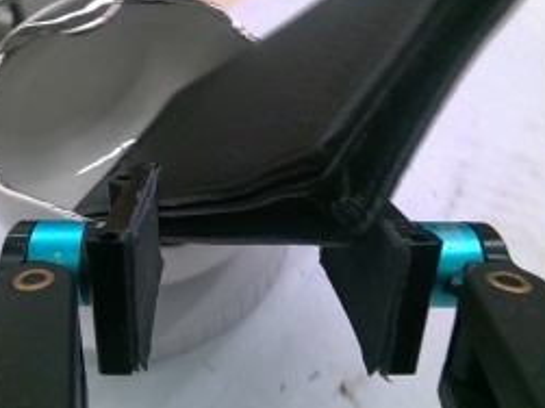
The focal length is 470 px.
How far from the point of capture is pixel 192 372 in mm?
203

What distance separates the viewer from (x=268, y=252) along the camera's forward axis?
0.231 m

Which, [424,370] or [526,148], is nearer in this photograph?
[424,370]

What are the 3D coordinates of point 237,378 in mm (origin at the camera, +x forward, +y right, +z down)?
(202, -16, 75)

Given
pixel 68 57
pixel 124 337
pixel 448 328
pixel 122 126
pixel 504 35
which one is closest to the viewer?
pixel 124 337

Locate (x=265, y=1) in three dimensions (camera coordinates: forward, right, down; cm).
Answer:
(43.5, -0.7, -18.7)

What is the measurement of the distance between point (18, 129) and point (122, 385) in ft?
0.400

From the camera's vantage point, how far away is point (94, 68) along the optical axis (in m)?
0.218

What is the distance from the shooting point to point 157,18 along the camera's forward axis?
21.9cm

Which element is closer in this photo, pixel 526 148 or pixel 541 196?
pixel 541 196

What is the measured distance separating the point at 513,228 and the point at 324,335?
119 mm

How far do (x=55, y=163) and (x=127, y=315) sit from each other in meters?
0.175

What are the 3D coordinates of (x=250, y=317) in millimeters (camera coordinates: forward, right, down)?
(222, -11, 53)

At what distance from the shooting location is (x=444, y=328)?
0.224 m

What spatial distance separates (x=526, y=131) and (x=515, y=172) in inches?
1.61

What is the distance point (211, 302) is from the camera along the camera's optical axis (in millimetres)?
213

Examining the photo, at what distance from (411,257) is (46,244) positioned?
0.064 meters

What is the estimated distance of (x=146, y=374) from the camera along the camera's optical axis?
20.1 centimetres

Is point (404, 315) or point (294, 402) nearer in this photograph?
point (404, 315)

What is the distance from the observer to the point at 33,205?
14.6cm

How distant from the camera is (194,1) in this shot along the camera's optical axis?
21.5cm

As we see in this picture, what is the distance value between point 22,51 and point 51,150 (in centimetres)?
6.2

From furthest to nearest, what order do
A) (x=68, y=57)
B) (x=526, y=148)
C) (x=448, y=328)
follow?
(x=526, y=148), (x=448, y=328), (x=68, y=57)
